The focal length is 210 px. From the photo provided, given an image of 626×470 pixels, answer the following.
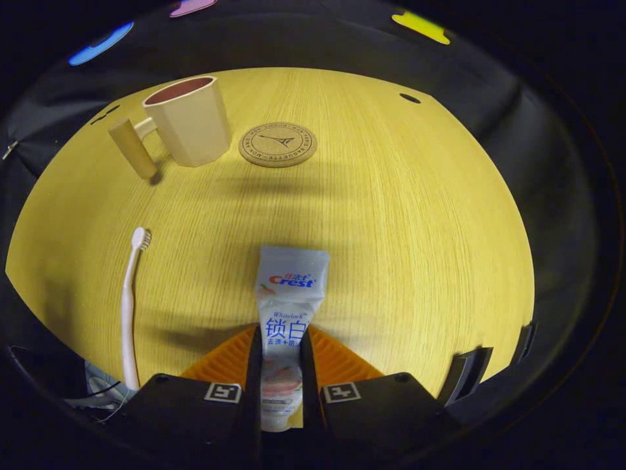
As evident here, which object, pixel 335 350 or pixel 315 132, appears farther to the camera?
pixel 315 132

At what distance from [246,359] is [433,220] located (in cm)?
22.0

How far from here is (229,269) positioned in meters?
0.152

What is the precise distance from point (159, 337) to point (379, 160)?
0.304 metres

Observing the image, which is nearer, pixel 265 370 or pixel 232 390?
pixel 232 390

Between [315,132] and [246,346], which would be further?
[315,132]

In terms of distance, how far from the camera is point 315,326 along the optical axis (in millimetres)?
142

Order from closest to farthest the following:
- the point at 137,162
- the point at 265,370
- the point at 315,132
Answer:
1. the point at 265,370
2. the point at 137,162
3. the point at 315,132

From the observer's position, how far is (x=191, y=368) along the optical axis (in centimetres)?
7.2

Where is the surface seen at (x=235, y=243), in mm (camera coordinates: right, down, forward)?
(-63, 8, 162)

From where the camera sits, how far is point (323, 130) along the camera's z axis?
243mm

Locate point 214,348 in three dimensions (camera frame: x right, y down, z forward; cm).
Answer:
(-7.0, 9.8, 12.3)

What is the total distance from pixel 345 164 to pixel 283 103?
17.7 cm

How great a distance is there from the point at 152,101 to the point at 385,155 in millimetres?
274

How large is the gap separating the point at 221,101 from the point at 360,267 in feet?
0.741

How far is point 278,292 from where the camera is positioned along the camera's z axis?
13.3 centimetres

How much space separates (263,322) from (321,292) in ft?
0.148

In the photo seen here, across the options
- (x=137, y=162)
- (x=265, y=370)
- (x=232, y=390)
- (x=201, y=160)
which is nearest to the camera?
(x=232, y=390)

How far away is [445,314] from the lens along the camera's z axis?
0.157 meters

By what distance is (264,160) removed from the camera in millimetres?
203

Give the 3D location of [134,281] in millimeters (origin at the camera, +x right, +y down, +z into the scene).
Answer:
(-158, 47, 132)

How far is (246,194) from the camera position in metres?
0.184

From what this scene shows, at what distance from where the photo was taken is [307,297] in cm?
13.3
